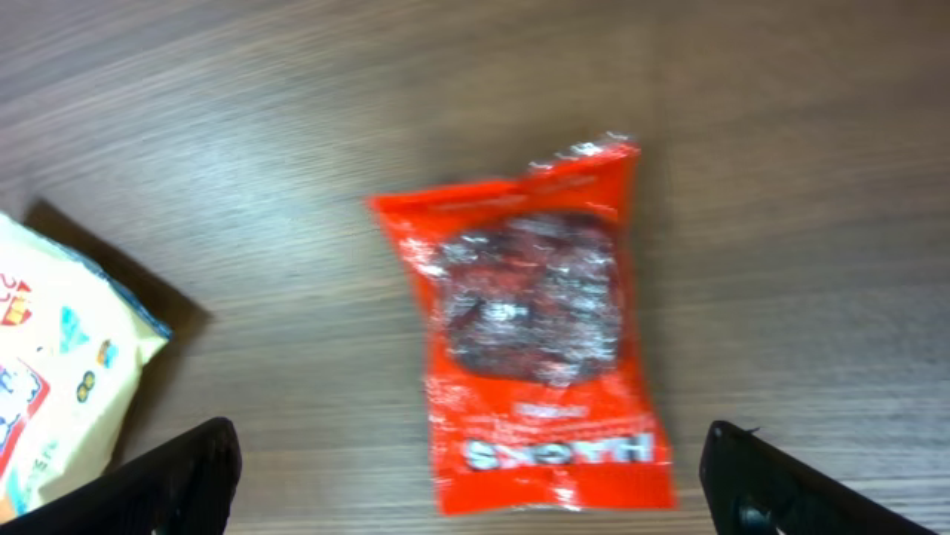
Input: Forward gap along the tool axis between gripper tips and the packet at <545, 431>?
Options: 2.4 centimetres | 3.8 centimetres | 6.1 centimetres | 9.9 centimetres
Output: 9.9 centimetres
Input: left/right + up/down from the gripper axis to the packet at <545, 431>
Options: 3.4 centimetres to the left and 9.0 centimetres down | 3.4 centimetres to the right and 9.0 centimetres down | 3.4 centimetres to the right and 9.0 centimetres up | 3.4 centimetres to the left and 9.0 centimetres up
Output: 3.4 centimetres to the right and 9.0 centimetres down
